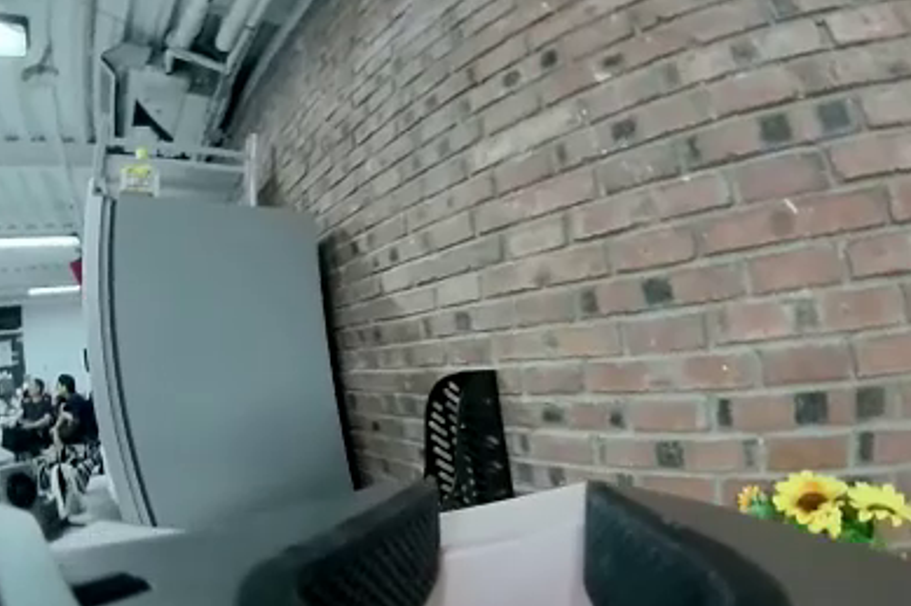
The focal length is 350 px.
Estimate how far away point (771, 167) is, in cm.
36.2
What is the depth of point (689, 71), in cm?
40.0
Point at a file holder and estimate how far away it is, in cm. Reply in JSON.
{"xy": [469, 434], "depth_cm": 63.0}
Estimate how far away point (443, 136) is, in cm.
66.2
